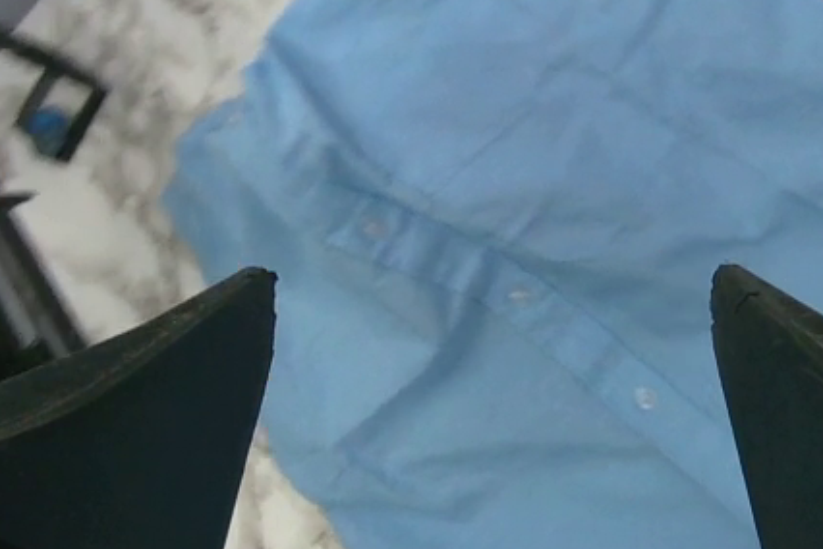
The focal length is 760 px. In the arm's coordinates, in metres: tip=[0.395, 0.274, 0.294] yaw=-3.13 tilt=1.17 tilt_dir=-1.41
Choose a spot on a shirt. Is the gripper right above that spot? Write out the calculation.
Shirt: pixel (497, 155)
Where the gripper would land: (685, 348)
Error right in the picture ~ -0.067 m
Error up in the picture ~ 0.085 m
Picture right, in the arm's axes = (cos(yaw), sin(yaw)) = (cos(-3.13), sin(-3.13)) = (-1.000, -0.012)
Picture up, in the arm's axes = (-sin(yaw), cos(yaw)) = (0.012, -1.000)
Move = error right * picture right + error up * picture up = -0.067 * (-1.000, -0.012) + 0.085 * (0.012, -1.000) = (0.068, -0.084) m
Target = tip + move = (0.395, 0.274) + (0.068, -0.084) = (0.463, 0.190) m
Distance to move = sqrt(0.068**2 + (-0.084)**2) = 0.108 m
Lined up (within 0.02 m)? 0.108 >= 0.02, so no
